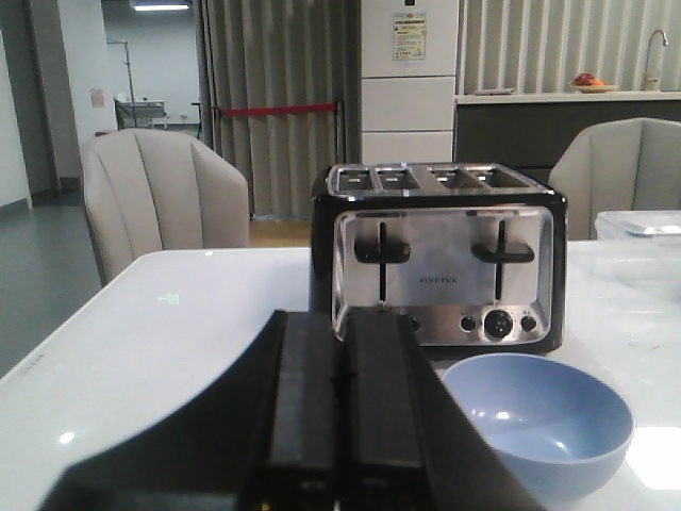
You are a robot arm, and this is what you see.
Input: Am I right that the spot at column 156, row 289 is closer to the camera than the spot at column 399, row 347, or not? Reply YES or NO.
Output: NO
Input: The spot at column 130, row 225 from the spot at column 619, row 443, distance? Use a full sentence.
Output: The straight-line distance between the spot at column 130, row 225 and the spot at column 619, row 443 is 1.306m.
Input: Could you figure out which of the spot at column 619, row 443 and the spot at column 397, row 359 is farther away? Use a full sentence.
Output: When the spot at column 619, row 443 and the spot at column 397, row 359 are compared by camera distance, the farther is the spot at column 619, row 443.
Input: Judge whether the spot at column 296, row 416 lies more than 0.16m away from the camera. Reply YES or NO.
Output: NO
